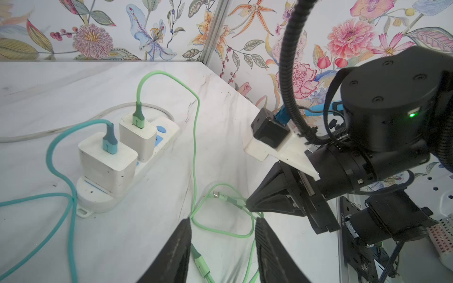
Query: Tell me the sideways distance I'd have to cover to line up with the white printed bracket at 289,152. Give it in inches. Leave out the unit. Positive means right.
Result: 2.8
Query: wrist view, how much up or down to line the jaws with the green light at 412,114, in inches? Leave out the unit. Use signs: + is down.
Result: -2.0
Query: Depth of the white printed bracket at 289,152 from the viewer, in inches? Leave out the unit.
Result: 6.8
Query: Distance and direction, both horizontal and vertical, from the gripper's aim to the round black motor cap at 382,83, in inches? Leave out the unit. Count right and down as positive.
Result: [5.0, -2.6]
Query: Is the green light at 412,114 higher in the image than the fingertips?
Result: yes
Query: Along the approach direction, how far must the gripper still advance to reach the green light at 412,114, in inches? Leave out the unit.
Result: 1.8
